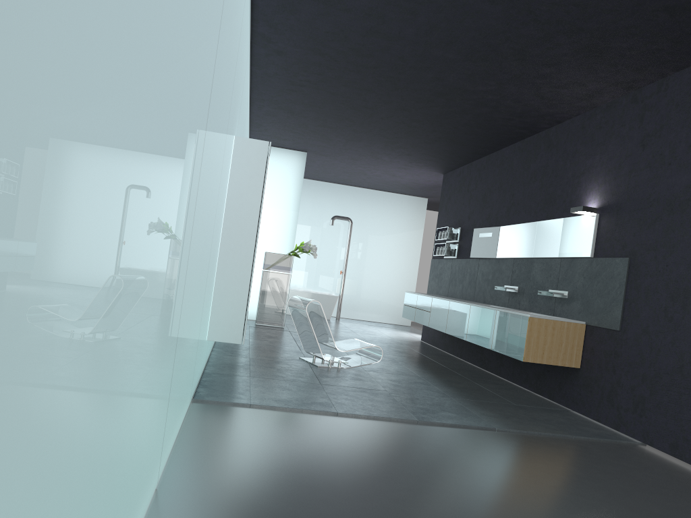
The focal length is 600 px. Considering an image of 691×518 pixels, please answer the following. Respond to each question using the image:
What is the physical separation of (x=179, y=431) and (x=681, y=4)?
16.9 ft

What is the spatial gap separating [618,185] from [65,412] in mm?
6920

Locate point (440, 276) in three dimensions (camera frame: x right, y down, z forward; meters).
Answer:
(2.01, 0.10, 12.71)

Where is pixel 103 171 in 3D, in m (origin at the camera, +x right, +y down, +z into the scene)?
(-0.50, -0.21, 1.24)

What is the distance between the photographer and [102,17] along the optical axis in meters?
1.08

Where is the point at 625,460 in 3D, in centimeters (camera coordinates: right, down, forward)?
(246, 165, 524)

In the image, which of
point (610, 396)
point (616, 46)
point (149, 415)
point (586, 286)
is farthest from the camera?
point (586, 286)

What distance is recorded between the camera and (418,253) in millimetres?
17411

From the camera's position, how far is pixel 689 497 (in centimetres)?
440

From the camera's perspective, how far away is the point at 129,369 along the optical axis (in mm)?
1883

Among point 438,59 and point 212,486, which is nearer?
point 212,486

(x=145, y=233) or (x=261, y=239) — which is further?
(x=261, y=239)

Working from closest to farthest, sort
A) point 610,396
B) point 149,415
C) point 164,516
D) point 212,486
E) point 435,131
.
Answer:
point 149,415
point 164,516
point 212,486
point 610,396
point 435,131

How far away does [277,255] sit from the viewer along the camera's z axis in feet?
39.9

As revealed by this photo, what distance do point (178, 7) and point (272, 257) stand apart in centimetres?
1034

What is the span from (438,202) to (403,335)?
5508 millimetres

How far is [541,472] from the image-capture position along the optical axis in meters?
4.52

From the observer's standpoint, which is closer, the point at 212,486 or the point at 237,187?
the point at 212,486

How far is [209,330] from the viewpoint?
6.41 meters

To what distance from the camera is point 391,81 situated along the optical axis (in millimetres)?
7670

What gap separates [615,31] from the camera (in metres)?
5.45

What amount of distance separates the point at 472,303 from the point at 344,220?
26.0 feet

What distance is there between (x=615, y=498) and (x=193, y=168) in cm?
355
